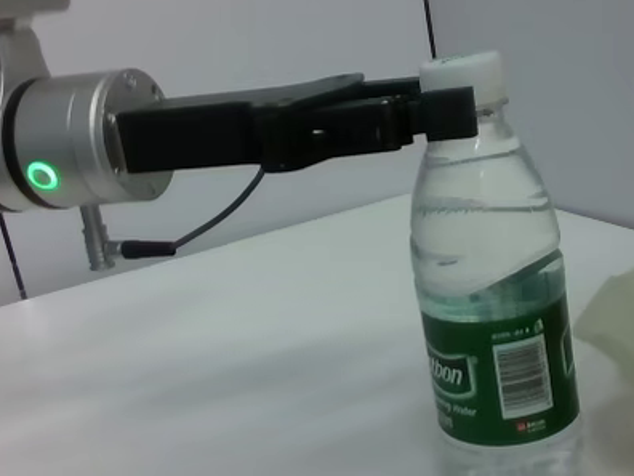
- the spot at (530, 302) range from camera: 0.355 m
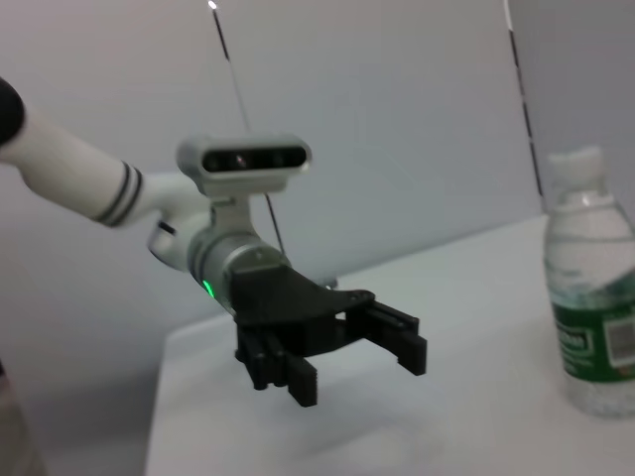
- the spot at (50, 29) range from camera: 0.773 m
